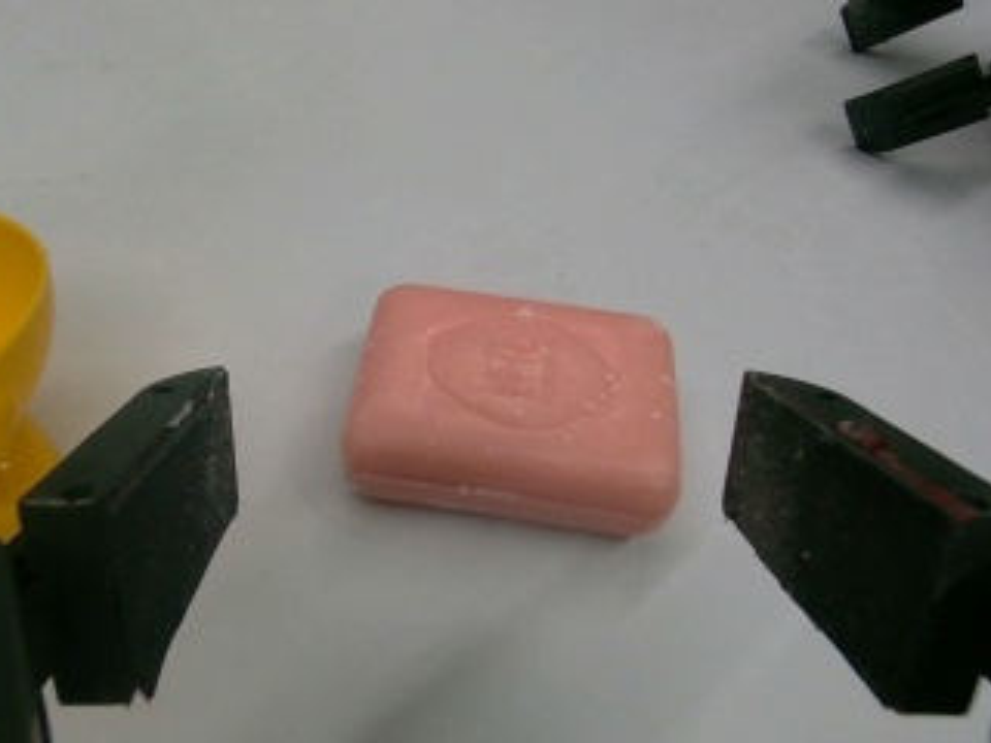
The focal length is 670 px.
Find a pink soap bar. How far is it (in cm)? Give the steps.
Pixel: (512, 422)
Opposite edges: (356, 383), (677, 433)
Size in pixels = √((677 - 356)² + (433 - 383)²) = 325 px
Physical size ≈ 7.3 cm
Depth = focal length · physical size / size in pixels = 670 · 7.3 / 325 = 15.0 cm
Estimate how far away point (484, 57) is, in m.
0.288
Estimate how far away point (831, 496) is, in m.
0.075
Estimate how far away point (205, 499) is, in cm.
8.4
